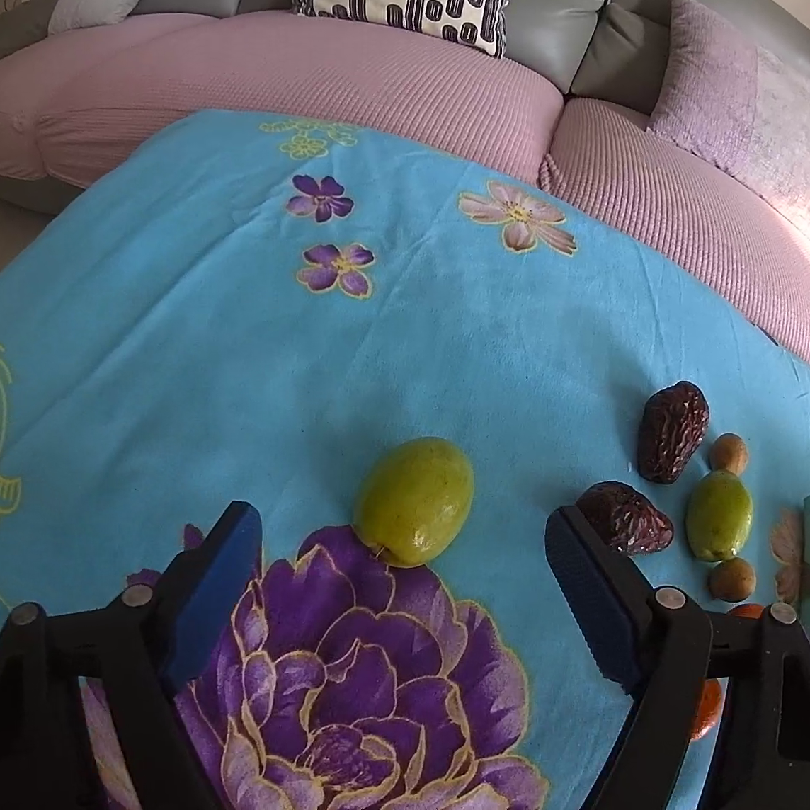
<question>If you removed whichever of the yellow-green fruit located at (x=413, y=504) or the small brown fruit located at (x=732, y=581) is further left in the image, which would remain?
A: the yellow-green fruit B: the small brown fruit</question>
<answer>B</answer>
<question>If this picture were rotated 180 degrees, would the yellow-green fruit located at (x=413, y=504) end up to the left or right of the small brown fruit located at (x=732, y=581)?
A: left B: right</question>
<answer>B</answer>
